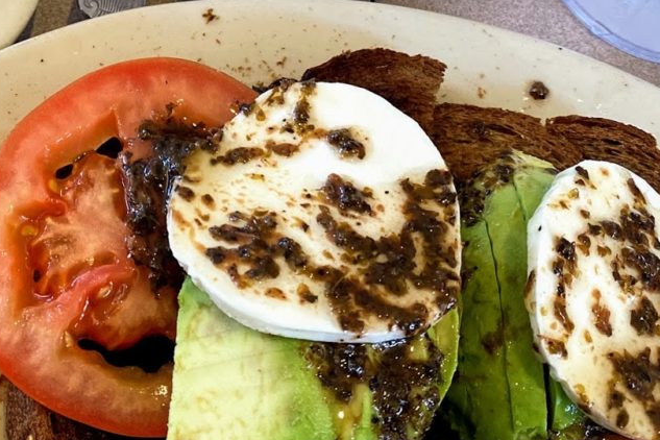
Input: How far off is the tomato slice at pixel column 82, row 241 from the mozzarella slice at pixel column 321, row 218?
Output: The distance is about 61 mm.
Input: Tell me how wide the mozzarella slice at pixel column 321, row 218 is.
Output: Somewhere near 70 mm.
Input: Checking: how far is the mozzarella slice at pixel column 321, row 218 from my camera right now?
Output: Somewhere near 369 mm.
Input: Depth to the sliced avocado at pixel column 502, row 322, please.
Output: Looks like 369 mm.
